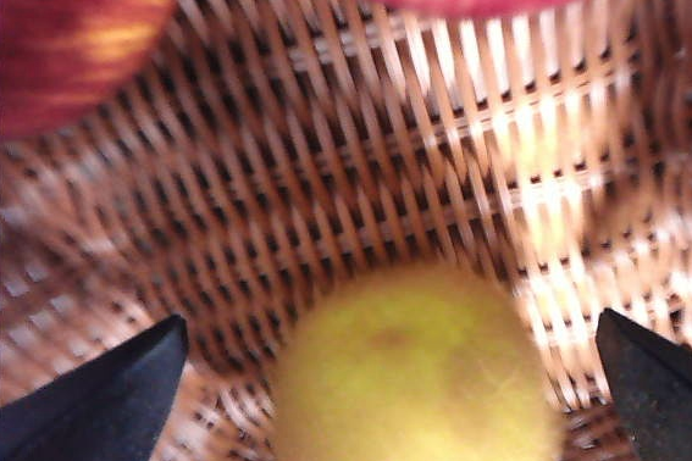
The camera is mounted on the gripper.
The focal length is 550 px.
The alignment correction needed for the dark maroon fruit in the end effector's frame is 4.1 cm to the left and 6.9 cm up.
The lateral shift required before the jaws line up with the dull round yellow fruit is 0.3 cm to the right.
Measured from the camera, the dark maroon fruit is 6.8 cm away.
